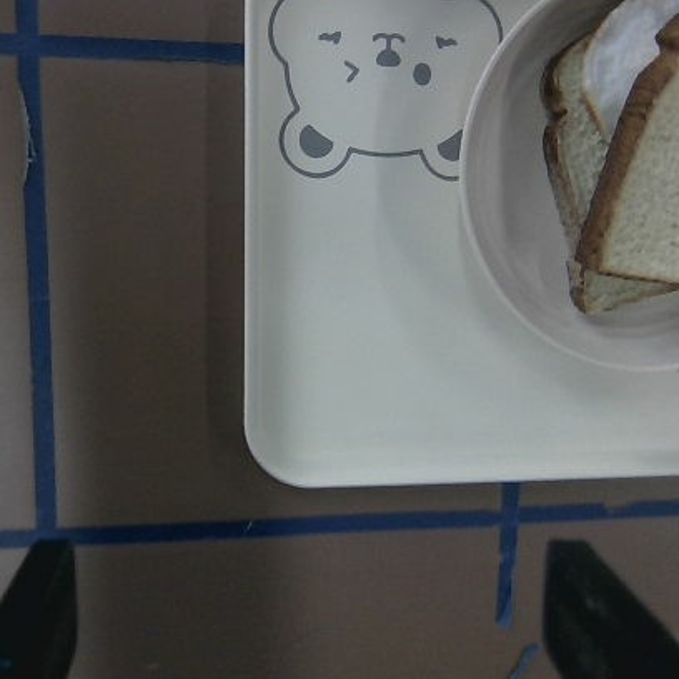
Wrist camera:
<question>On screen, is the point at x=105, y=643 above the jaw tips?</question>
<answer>no</answer>
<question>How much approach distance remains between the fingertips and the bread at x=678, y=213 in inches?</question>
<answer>8.0 inches</answer>
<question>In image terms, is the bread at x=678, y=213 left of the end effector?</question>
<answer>no</answer>
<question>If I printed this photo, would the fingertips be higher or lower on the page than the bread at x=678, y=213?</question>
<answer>lower</answer>
